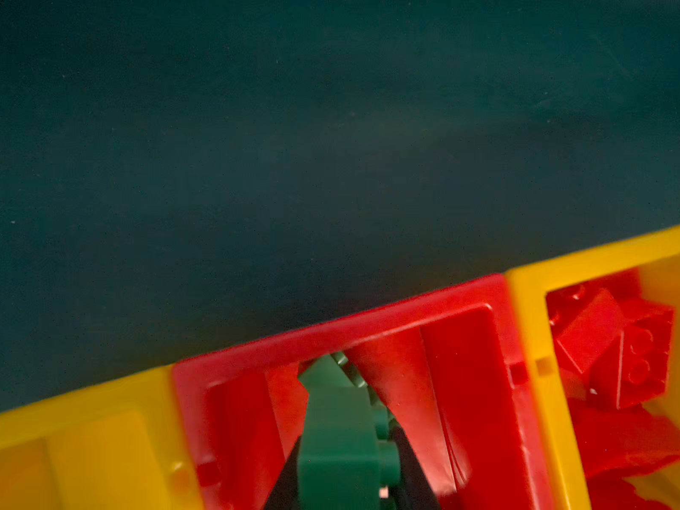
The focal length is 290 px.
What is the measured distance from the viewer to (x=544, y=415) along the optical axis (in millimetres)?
99

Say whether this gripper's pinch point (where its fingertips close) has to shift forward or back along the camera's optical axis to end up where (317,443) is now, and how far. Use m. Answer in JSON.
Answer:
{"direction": "back", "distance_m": 0.026}

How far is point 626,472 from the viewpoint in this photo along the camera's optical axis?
0.138m

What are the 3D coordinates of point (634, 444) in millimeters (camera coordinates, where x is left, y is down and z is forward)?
(-146, 87, 132)

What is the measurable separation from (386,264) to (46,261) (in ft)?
0.641

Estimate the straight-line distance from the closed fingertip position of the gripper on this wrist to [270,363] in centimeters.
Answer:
3.3

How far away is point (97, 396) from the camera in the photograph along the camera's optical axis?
9.6 cm

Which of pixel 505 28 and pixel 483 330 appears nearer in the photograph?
pixel 483 330

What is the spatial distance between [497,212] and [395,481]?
17.1 centimetres

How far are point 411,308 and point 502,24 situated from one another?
8.12 inches

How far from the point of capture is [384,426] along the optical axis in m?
0.079

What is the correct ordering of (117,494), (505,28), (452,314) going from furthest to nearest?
(505,28), (117,494), (452,314)

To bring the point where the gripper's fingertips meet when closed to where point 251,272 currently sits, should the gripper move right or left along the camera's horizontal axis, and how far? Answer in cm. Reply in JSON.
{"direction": "left", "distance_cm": 5.5}

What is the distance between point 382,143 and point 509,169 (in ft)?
0.288

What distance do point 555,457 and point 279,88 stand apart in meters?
0.218

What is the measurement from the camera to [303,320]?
17.3 cm

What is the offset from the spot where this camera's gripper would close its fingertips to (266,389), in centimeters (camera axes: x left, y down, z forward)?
(4.4, 1.7, 6.9)

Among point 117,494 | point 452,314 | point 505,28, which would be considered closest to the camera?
point 452,314

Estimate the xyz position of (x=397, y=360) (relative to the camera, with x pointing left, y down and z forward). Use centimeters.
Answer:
(-3.6, 6.1, 17.2)

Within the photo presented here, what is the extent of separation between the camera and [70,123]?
0.171m

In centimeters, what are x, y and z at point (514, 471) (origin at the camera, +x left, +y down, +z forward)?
(-6.7, 7.8, 10.4)

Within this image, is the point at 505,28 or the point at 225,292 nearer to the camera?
the point at 225,292

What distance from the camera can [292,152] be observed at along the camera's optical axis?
0.591 feet

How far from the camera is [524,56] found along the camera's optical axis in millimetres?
196

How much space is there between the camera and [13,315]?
0.531ft

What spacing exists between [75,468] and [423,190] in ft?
0.827

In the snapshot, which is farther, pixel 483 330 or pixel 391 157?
pixel 391 157
